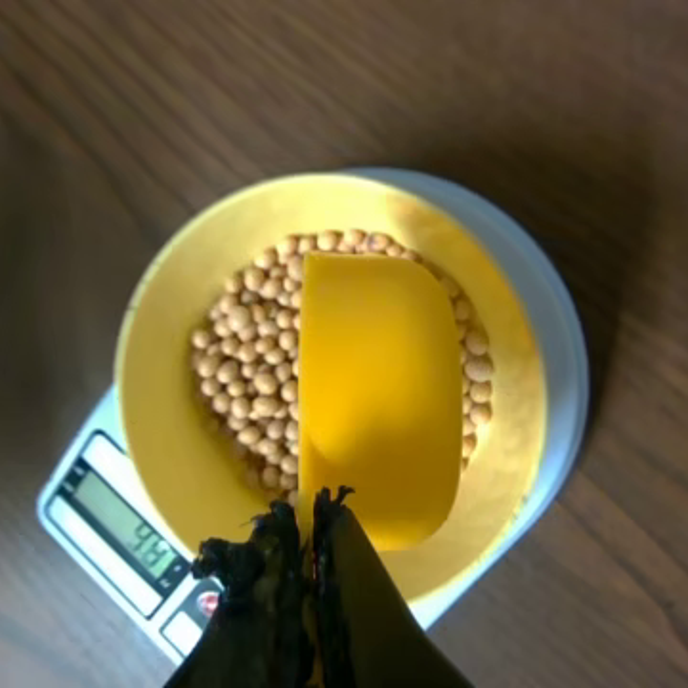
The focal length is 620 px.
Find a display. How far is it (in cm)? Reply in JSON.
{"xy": [130, 532], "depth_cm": 25.9}
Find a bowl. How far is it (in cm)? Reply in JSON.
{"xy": [190, 469], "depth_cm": 19.4}
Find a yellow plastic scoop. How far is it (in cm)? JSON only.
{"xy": [381, 417], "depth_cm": 11.4}
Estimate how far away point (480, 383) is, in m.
0.189
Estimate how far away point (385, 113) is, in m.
0.237
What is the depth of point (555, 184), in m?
0.222
